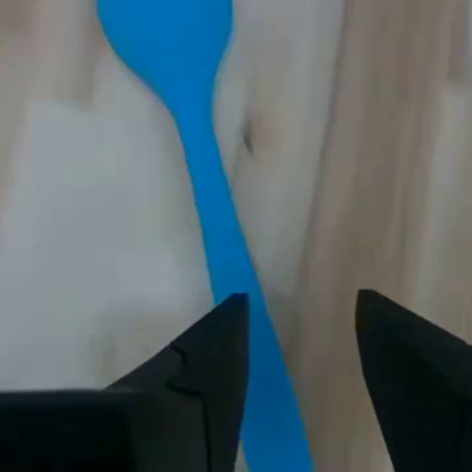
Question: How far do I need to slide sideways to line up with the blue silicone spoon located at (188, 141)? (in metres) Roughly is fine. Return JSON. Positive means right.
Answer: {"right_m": -0.04}

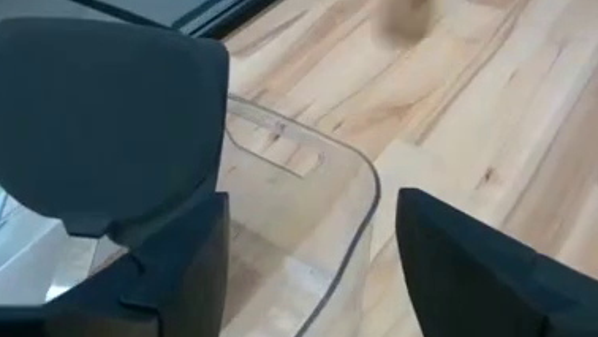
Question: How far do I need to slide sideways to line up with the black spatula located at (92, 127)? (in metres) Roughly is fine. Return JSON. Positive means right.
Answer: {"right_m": -0.10}

